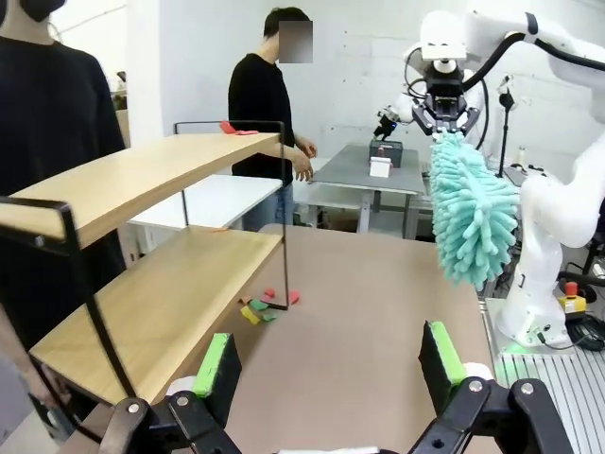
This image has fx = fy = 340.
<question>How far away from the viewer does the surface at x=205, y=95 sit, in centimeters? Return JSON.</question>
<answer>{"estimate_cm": 219.8}</answer>
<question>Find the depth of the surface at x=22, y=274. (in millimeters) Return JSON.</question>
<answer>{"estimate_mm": 434}</answer>
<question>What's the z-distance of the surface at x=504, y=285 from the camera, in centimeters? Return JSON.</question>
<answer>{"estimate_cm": 202.6}</answer>
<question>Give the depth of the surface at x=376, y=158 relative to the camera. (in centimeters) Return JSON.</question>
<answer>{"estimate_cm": 187.4}</answer>
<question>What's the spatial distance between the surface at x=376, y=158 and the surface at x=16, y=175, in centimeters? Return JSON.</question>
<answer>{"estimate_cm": 173.9}</answer>
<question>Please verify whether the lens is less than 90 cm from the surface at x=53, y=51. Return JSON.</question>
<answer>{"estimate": true}</answer>
